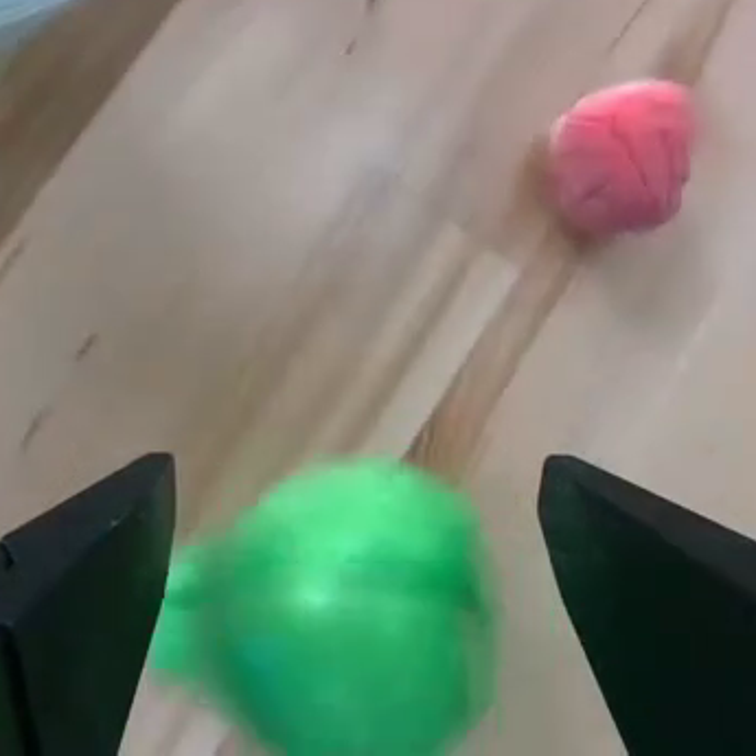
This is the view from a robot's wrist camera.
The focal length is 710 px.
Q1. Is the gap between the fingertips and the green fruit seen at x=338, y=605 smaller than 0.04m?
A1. yes

